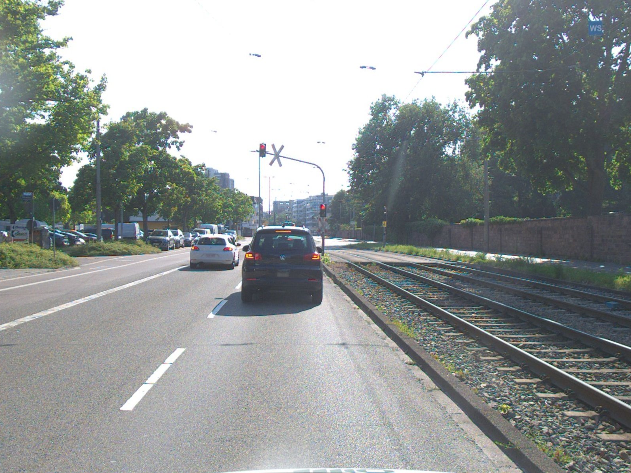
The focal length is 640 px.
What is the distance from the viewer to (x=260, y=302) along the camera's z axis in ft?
45.1

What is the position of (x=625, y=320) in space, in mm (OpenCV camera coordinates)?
(5549, 1438, 11469)

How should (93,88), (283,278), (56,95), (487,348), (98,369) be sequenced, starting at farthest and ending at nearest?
(93,88), (56,95), (283,278), (487,348), (98,369)

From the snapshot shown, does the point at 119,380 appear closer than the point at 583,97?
Yes

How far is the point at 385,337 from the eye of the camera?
9.67 metres

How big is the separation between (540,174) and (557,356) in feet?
81.2

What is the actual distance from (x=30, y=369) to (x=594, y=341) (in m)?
7.59

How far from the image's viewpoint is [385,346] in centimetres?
879

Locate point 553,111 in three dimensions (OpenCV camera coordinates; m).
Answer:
(9.99, -5.00, 26.85)

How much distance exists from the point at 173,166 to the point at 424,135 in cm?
3201

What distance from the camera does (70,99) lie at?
27.3 meters

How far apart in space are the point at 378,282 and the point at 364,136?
6000cm

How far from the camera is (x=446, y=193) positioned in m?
73.5

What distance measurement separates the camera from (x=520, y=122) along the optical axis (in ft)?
92.1

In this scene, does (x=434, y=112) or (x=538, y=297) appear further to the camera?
(x=434, y=112)

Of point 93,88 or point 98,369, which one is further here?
point 93,88

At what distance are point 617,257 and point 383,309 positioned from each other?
19.2 meters

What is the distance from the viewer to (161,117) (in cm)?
5649

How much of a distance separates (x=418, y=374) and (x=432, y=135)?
247 ft

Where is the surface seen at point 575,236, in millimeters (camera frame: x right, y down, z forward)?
(12969, 4, 31804)

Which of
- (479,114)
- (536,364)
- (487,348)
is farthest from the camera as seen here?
(479,114)

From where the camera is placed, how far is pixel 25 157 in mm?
27891

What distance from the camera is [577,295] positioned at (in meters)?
16.7
